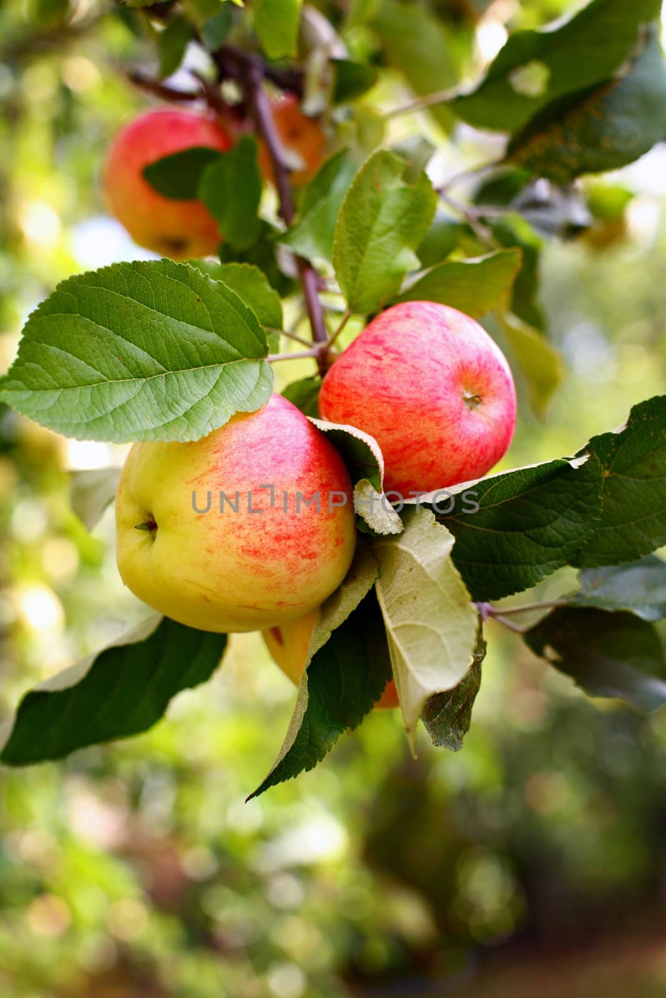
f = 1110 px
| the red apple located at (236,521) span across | 3.1 inches |
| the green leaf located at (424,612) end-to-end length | 2.7 inches |
